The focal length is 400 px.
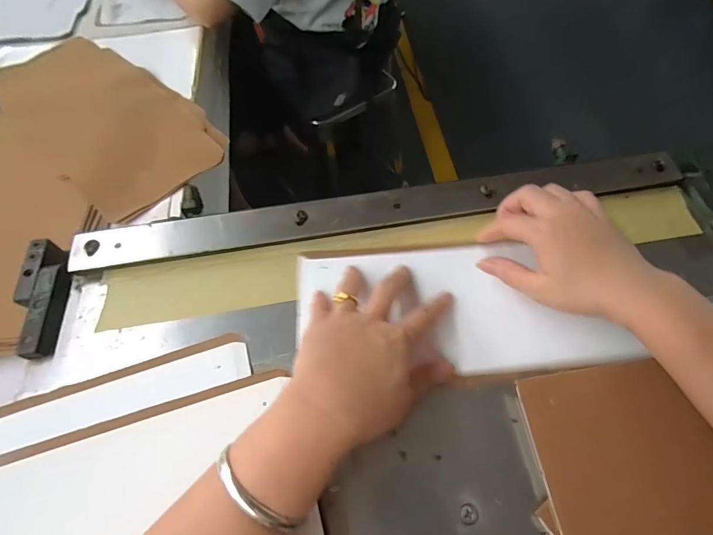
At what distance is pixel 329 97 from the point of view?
39.06 inches

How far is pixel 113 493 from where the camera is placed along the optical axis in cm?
37.7

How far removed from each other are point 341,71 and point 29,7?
59.2cm

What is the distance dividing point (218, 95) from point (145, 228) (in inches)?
20.73

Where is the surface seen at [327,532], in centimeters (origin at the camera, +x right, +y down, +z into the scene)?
(-1.8, 17.4, 26.7)

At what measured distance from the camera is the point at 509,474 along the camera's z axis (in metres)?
0.28

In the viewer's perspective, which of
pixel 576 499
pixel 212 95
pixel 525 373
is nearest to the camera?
pixel 576 499

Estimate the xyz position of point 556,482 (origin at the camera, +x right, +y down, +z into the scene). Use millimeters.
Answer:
(133, 143, 258)

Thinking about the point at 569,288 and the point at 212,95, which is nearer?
the point at 569,288

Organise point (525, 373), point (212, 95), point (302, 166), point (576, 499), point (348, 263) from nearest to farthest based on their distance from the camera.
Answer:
1. point (576, 499)
2. point (525, 373)
3. point (348, 263)
4. point (212, 95)
5. point (302, 166)

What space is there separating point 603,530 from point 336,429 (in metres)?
0.18

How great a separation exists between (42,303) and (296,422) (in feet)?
0.87

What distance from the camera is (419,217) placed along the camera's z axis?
1.256 ft

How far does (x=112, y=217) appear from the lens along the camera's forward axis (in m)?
0.56

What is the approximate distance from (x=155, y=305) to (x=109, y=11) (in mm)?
726

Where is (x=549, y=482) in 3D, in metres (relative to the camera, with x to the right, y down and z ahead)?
(0.129, 0.143, 0.260)

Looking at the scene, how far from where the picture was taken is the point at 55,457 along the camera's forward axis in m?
0.35

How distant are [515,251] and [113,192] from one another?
520 millimetres

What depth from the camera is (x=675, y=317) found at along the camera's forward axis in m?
0.24

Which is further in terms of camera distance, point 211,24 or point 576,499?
point 211,24

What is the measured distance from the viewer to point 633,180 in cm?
39.0

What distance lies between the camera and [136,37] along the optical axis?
78.7 cm

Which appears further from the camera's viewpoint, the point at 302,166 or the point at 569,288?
the point at 302,166
